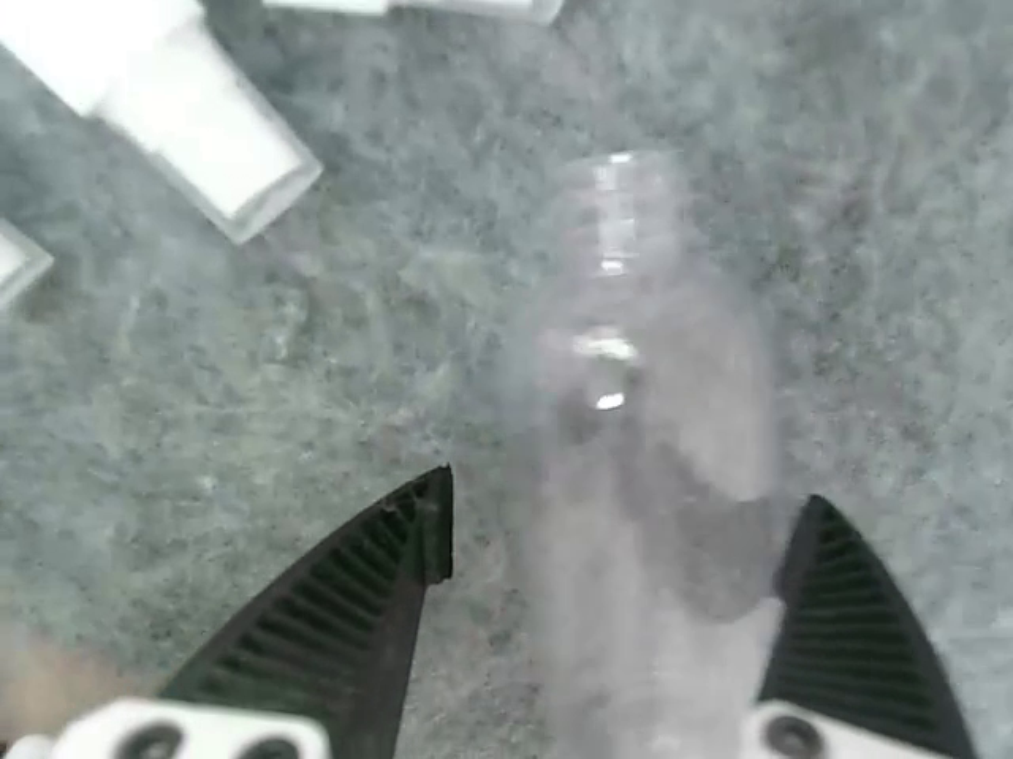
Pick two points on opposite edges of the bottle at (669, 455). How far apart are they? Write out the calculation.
True size: about 5.0 cm
Edge pixels: (535, 458), (774, 454)
Size in pixels = sqrt((774 - 535)^2 + (458 - 454)^2) = 239 px
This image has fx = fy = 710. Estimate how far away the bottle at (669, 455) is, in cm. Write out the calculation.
Depth = focal length * true size / size in pixels = 710 * 5.0 / 239 = 14.9 cm
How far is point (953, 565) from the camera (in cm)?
16.6
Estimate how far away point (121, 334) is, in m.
0.120
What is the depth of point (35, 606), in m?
0.130
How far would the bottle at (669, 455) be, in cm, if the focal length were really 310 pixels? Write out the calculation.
Depth = focal length * true size / size in pixels = 310 * 5.0 / 239 = 6.5 cm
